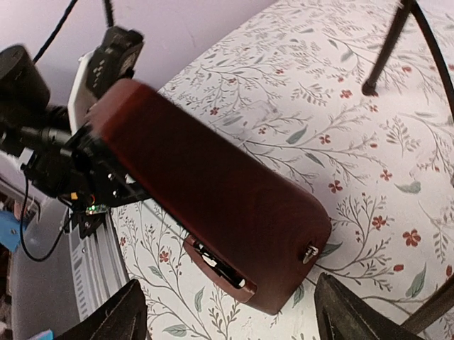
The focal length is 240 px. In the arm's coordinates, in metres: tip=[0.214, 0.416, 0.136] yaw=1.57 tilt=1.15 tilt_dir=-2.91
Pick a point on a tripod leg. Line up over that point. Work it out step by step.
Tripod leg: at (367, 91)
Going straight down, the gripper lands at: (298, 304)
Error right in the image ≈ 0.136 m
Error up in the image ≈ 0.212 m
Image right, in the arm's axes = (cos(yaw), sin(yaw)) = (cos(1.57), sin(1.57)) = (0.001, 1.000)
Image up, in the arm's axes = (-sin(yaw), cos(yaw)) = (-1.000, 0.001)
Move = error right × image right + error up × image up = 0.136 × (0.001, 1.000) + 0.212 × (-1.000, 0.001) = (-0.212, 0.136) m
New position = tip + move = (0.214, 0.416) + (-0.212, 0.136) = (0.002, 0.552) m
Length of the move = √((-0.212)² + 0.136²) = 0.252 m
Lined up already (within 0.02 m)? 0.252 ≥ 0.02, so no
